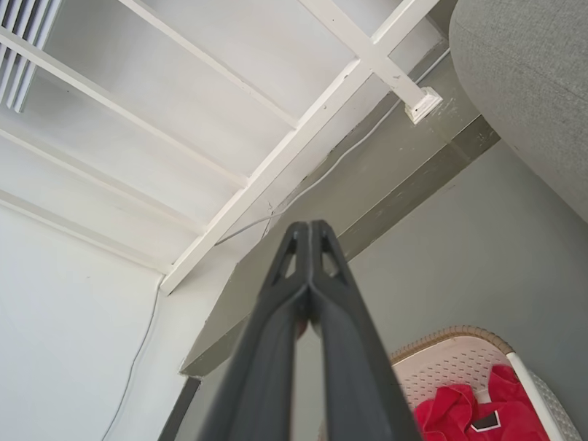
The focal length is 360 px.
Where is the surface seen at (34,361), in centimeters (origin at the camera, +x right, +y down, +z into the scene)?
(-65.4, 35.5, 90.5)

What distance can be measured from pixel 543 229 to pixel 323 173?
0.571 metres

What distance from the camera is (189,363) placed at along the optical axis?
42.52 inches

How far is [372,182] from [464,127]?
8.39 inches

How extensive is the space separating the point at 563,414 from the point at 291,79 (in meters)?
0.851

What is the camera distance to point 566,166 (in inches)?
9.42

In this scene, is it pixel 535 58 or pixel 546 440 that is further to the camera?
pixel 546 440

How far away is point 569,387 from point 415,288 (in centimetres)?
26.8

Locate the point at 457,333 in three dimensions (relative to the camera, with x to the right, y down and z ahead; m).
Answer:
(0.176, 0.121, 0.386)

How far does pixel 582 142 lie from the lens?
21.1cm

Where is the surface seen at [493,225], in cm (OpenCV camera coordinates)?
(32.0, 0.8, 56.6)

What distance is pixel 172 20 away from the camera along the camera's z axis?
2.710ft

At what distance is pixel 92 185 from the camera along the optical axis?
94.4 cm

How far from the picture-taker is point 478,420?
0.416 meters

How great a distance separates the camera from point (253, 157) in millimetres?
1066

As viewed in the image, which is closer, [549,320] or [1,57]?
[549,320]

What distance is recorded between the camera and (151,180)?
1060mm

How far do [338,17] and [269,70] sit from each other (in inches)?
12.92

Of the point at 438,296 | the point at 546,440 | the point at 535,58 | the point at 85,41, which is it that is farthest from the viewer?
the point at 85,41

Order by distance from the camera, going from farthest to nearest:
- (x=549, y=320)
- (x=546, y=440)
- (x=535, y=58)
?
(x=549, y=320), (x=546, y=440), (x=535, y=58)

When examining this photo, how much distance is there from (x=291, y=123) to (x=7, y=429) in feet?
3.338

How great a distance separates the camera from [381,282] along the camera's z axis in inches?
27.85

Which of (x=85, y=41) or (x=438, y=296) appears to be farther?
(x=85, y=41)
